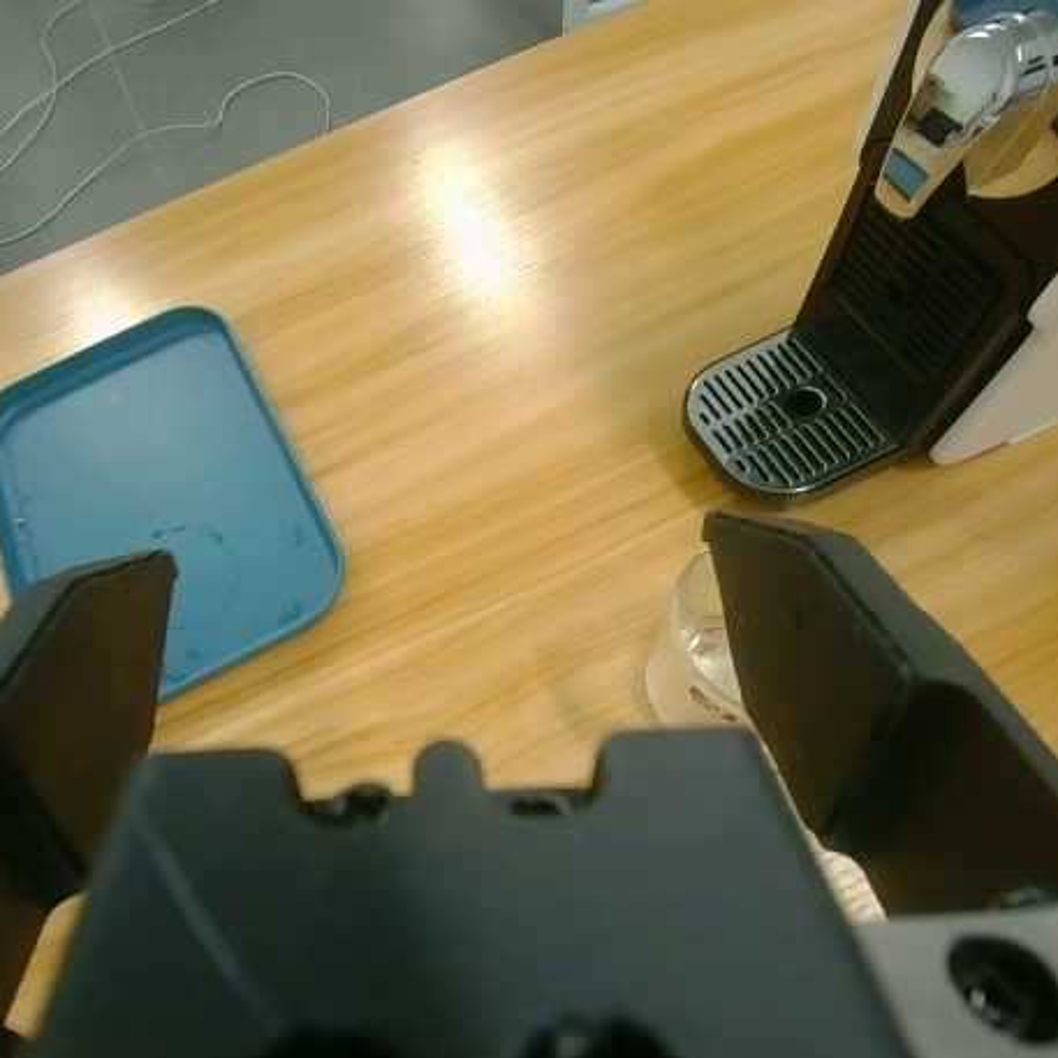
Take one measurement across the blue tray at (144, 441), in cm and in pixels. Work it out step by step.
True span ≈ 17.1 cm
Opposite edges: (8, 582), (287, 442)
Span in pixels = √((287 − 8)² + (582 − 442)²) = 312 px
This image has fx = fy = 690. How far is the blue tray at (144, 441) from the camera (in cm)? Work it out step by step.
Distance from the camera = focal length × true span ÷ span in pixels = 690 × 17.1 ÷ 312 = 37.8 cm
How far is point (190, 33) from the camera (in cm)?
186.9
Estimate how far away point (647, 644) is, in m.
0.325
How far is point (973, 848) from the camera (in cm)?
7.1
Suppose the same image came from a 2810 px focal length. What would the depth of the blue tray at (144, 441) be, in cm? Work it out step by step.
Distance from the camera = focal length × true span ÷ span in pixels = 2810 × 17.1 ÷ 312 = 154.0 cm
